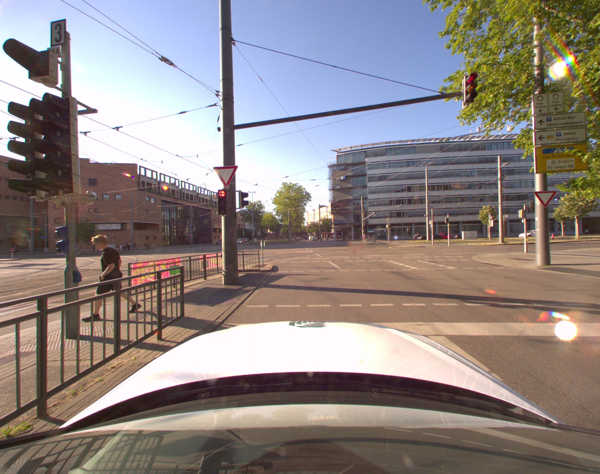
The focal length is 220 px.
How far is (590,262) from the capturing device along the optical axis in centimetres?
1023

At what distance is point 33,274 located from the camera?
12.6 m

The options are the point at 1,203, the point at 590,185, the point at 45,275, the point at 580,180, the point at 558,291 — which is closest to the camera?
the point at 558,291

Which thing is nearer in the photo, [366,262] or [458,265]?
[458,265]

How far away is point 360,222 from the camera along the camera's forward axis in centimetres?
6088

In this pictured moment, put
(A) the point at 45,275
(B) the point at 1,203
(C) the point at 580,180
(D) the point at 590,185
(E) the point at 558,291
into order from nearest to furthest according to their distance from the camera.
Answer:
(E) the point at 558,291 → (C) the point at 580,180 → (D) the point at 590,185 → (A) the point at 45,275 → (B) the point at 1,203

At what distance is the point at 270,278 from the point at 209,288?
2253 millimetres

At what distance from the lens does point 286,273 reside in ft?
31.5

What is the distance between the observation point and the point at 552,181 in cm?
5672

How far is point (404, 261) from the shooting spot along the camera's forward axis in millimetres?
13064

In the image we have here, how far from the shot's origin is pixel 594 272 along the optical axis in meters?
8.22

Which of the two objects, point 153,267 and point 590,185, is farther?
point 590,185

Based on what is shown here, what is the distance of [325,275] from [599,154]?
38.9ft

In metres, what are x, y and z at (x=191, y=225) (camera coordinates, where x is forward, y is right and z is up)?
(61.19, -30.73, 2.82)

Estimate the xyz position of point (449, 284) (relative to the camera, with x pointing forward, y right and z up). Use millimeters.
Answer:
(7049, 4569, -1498)

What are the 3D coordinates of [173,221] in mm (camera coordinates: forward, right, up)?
(63710, -37042, 3916)

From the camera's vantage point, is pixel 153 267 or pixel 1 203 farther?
pixel 1 203

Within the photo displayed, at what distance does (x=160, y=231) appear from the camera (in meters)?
60.4

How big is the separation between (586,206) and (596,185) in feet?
77.7

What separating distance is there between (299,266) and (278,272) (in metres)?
1.93

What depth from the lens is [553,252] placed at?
1555 cm

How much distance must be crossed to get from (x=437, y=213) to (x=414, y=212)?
5.78 m

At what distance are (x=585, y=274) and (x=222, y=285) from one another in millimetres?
12865
